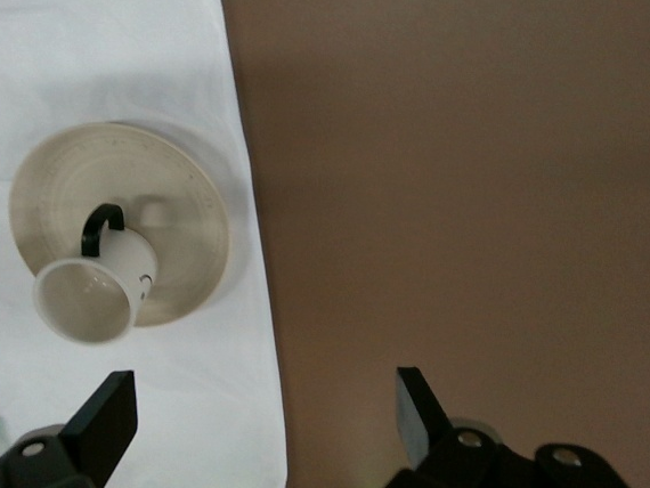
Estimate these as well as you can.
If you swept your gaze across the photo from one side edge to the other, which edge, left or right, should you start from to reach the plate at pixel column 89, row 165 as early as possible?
left
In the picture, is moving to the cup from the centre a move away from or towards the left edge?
towards
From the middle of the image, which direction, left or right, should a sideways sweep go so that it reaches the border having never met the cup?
right
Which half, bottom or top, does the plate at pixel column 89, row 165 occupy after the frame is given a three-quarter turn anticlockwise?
top
